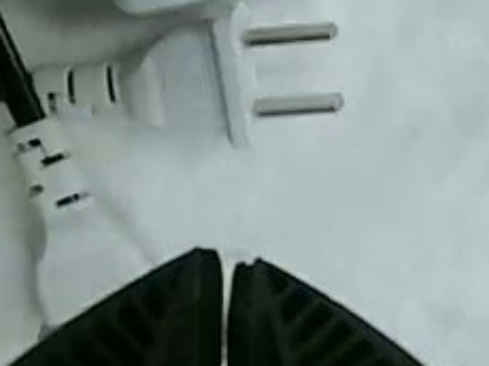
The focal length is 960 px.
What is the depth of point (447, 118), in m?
0.179
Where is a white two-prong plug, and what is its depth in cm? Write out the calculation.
Position in the image: (192, 84)
Opposite edges: (177, 28), (212, 137)
Size in the image = sqrt((212 - 177)^2 + (137 - 28)^2) = 114 px
True size ≈ 2.0 cm
Distance = focal length * true size / size in the image = 960 * 2.0 / 114 = 16.8 cm
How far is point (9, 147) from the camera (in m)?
0.170
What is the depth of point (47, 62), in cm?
16.9
